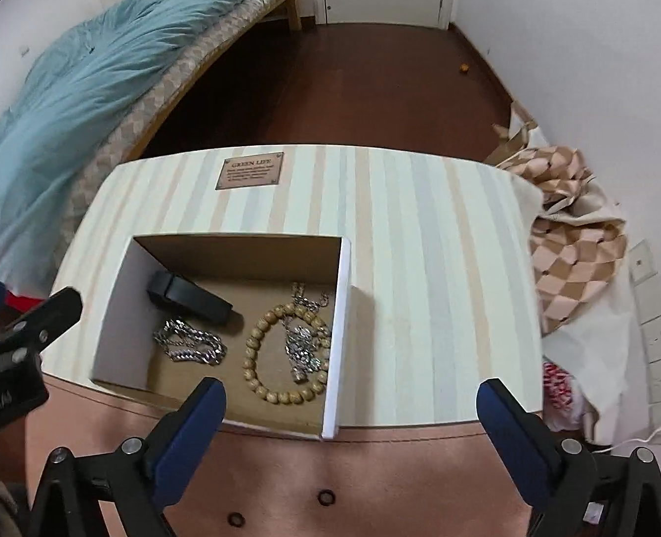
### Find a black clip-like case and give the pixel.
x=188, y=296

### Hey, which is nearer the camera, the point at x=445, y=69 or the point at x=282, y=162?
The point at x=282, y=162

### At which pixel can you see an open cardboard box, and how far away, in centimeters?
x=121, y=298, 20 centimeters

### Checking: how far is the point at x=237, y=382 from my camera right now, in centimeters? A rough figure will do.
22 centimeters

